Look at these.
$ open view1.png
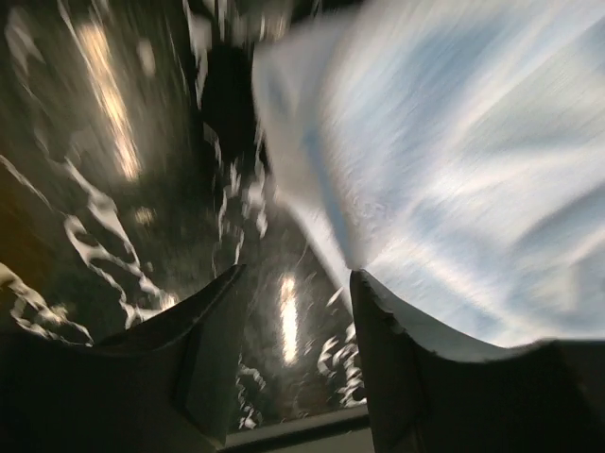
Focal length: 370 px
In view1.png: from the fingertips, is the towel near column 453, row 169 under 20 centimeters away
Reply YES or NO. YES
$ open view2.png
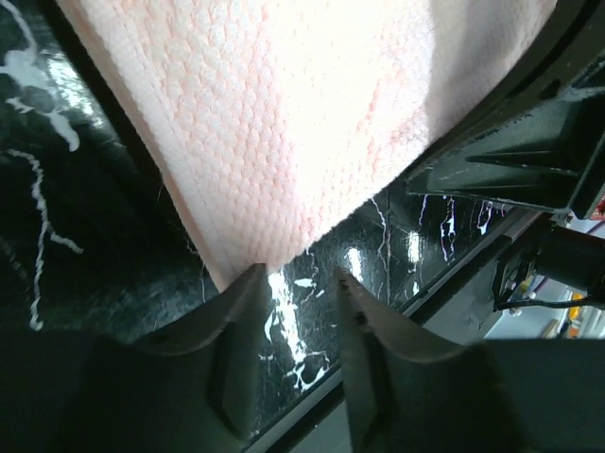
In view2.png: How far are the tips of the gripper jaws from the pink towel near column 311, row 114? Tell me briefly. About 6.5 centimeters.
